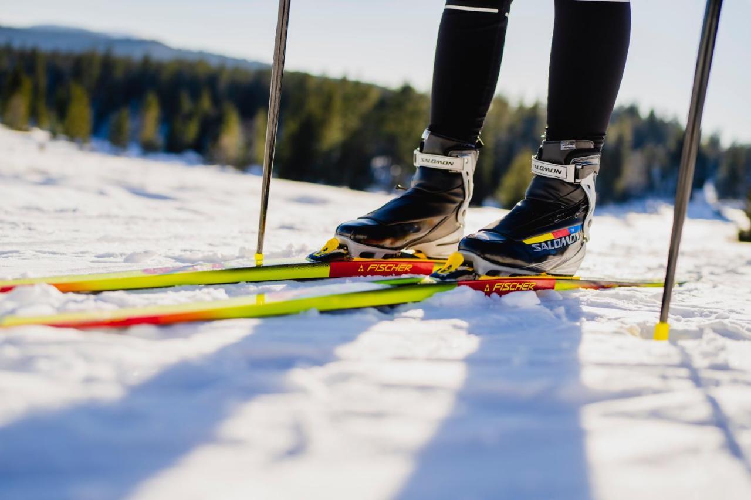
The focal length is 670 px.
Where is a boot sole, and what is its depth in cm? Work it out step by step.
Location: (508, 270)
Endpoints: (466, 262), (581, 264)
Span in the image = √((581 - 466)² + (264 - 262)²) = 115 px
Actual span ≈ 17.7 cm
Distance from the camera = focal length · actual span / span in the image = 670 · 17.7 / 115 = 103.1 cm
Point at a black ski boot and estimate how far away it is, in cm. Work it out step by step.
Location: (415, 208)
Endpoints: (313, 259), (476, 159)
Span in the image = √((476 - 313)² + (259 - 159)²) = 191 px
Actual span ≈ 34.1 cm
Distance from the camera = focal length · actual span / span in the image = 670 · 34.1 / 191 = 119.6 cm
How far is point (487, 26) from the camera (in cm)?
116.0
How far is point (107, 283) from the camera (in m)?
0.88
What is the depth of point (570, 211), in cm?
110.9
